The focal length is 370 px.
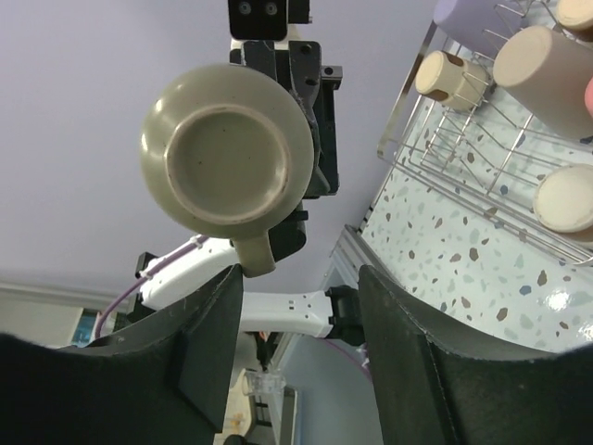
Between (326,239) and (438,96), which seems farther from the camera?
(326,239)

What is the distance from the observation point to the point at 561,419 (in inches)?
1.46

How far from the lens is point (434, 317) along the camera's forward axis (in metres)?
0.089

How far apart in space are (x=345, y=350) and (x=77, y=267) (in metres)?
0.591

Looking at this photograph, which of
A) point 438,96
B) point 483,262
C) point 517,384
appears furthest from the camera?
point 438,96

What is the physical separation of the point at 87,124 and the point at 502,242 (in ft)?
2.294

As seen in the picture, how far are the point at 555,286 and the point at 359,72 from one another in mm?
511

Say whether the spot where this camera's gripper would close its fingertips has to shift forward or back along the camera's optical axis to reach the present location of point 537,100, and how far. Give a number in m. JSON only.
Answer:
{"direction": "forward", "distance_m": 0.219}

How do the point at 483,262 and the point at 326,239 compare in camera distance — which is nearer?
the point at 483,262

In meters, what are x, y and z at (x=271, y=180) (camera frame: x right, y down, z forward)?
(-0.011, -0.016, 0.125)

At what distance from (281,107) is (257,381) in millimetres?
1031

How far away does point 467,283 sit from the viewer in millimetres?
545

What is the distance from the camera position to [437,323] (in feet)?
0.279

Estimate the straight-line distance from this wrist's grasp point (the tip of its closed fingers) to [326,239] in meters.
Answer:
0.752

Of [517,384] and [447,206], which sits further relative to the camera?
[447,206]

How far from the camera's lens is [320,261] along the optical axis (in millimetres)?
926

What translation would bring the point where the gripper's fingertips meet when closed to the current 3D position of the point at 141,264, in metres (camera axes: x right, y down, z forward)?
(-0.214, 0.031, 0.333)

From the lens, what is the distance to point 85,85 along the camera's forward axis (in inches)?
23.81

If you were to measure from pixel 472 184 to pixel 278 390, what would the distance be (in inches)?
28.90

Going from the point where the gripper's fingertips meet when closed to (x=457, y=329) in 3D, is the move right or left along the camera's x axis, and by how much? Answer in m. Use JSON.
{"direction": "right", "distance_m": 0.036}

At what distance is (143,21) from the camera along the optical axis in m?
0.582

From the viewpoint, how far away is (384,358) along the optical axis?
0.330 ft

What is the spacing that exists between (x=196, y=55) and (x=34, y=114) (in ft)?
0.950

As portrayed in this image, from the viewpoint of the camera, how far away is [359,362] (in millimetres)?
723

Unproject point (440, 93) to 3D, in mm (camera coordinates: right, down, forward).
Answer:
(210, -207, 555)

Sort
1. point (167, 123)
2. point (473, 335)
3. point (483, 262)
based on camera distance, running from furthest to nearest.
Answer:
point (483, 262) → point (167, 123) → point (473, 335)

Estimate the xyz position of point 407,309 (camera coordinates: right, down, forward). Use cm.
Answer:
(2.7, 2.1, 9.4)
